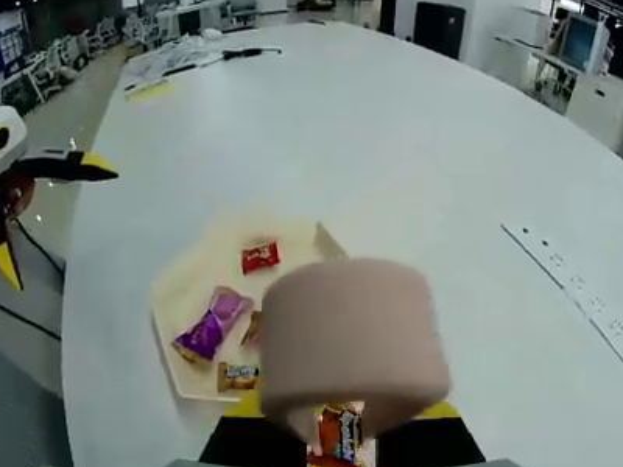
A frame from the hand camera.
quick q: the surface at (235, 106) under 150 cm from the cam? Yes.
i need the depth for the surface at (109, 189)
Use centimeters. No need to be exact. 49 cm.
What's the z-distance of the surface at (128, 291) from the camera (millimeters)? 339 mm.
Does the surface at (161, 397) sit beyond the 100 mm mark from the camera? Yes.
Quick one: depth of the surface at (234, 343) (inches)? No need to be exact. 11 in.
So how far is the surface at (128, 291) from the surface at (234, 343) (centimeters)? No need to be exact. 16 cm.
